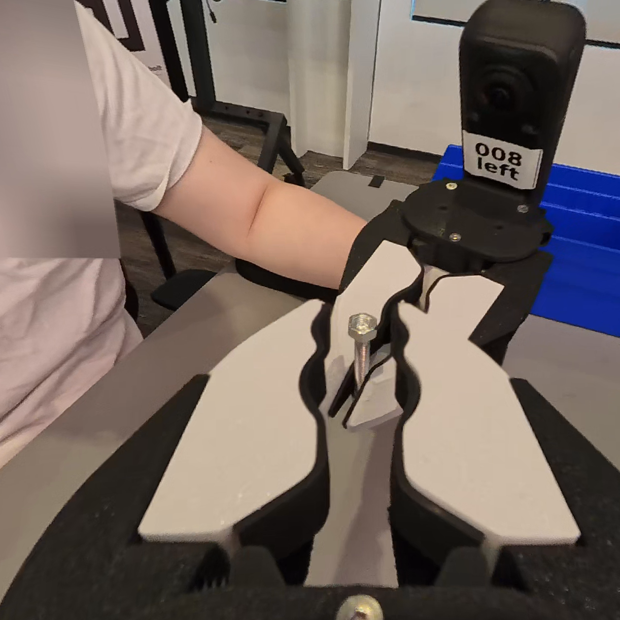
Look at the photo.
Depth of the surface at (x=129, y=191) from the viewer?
Approx. 0.405m
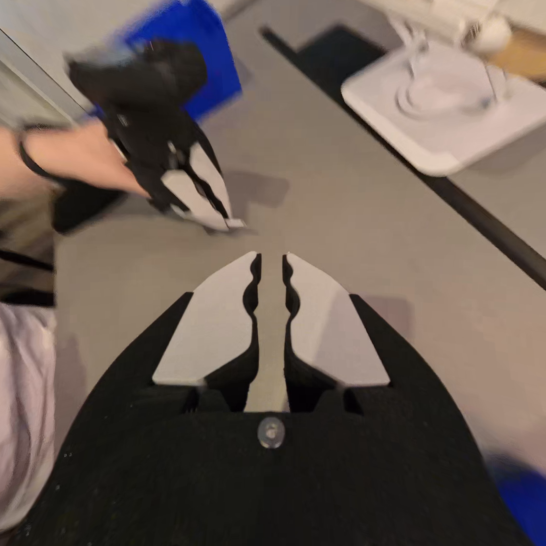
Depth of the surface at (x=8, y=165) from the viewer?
Approx. 0.259m
